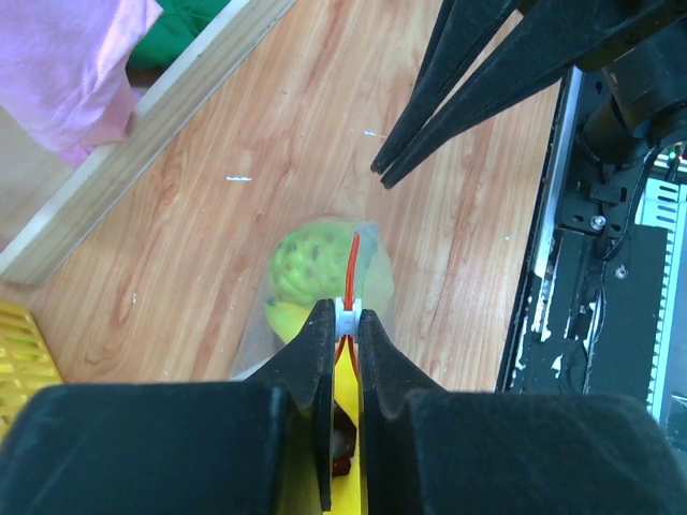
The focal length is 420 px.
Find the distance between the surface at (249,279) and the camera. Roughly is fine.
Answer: 41 centimetres
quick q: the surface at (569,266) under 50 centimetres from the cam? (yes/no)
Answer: yes
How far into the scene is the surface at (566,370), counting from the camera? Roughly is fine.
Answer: 37 centimetres
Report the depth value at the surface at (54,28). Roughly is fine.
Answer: 21 centimetres
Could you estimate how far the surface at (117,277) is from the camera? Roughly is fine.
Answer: 41 centimetres
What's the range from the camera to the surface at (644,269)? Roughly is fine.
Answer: 39 centimetres
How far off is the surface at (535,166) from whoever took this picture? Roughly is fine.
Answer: 42 centimetres
